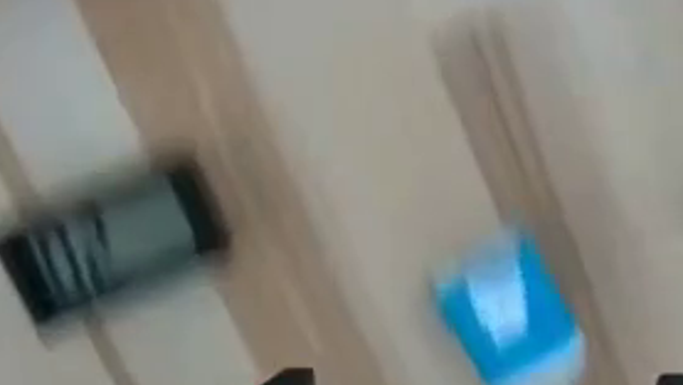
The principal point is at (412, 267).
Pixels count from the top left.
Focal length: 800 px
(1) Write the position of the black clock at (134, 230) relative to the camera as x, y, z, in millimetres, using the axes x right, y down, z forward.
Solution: [-82, -11, 236]
